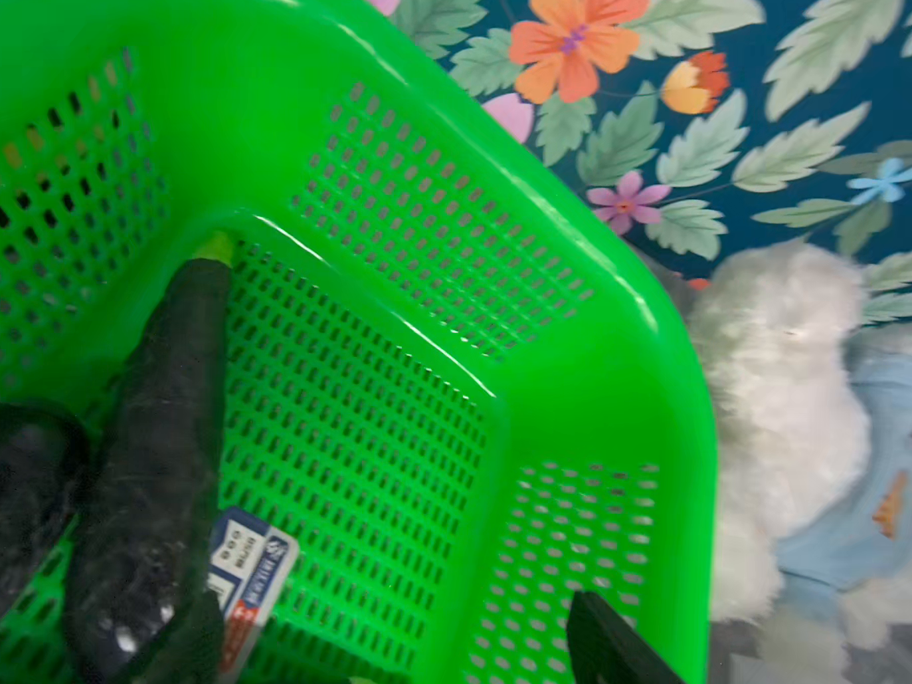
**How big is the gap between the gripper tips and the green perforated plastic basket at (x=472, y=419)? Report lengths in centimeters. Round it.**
16

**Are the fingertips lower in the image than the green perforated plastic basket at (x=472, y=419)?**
Yes

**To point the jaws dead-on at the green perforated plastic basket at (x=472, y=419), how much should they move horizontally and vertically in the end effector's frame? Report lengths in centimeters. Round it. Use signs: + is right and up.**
(4, -5)

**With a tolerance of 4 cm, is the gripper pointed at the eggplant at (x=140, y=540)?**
No

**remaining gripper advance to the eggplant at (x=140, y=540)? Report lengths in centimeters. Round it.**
3

